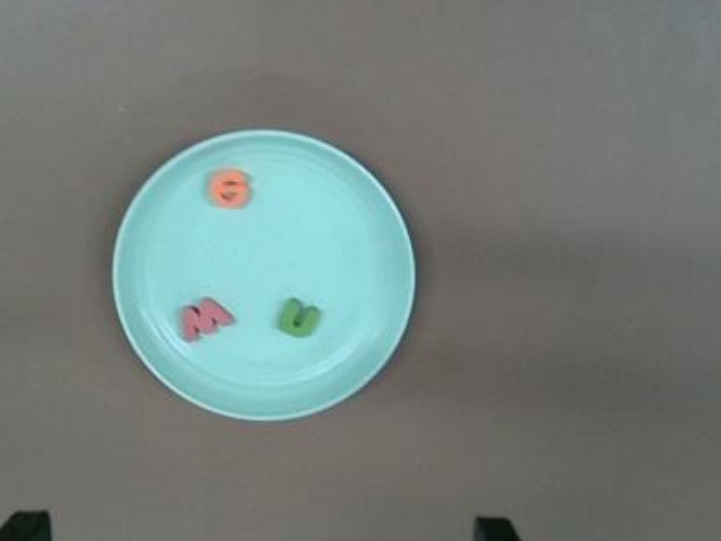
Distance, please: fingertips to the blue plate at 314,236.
33.0 centimeters.
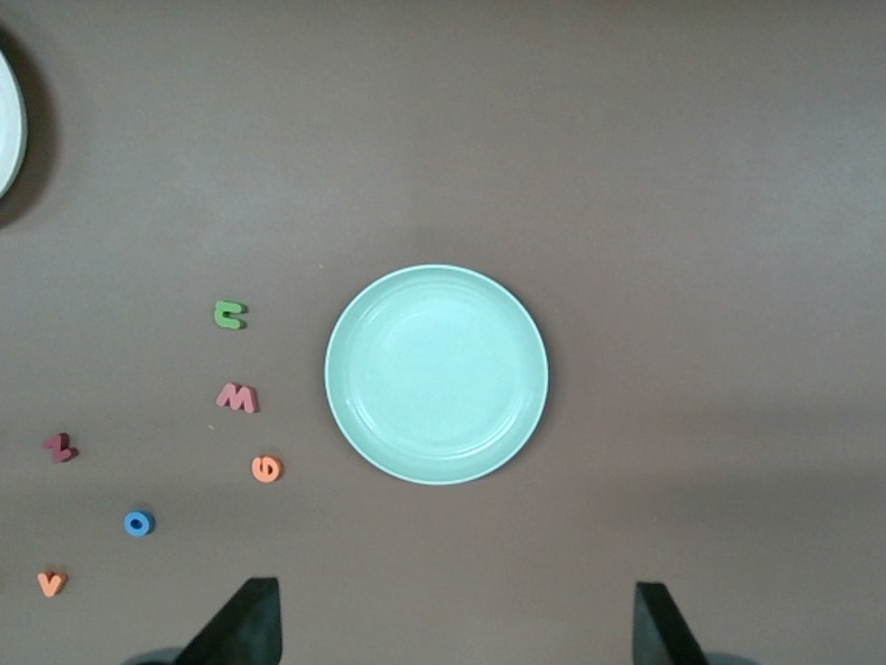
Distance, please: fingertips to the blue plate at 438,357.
39.7 centimeters.
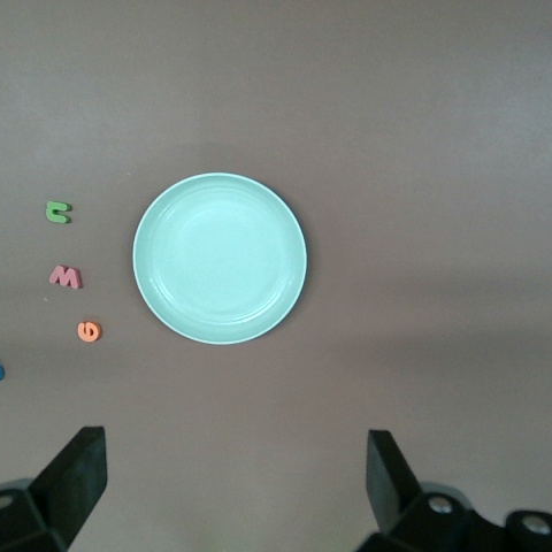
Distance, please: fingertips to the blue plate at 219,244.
37.5 centimeters.
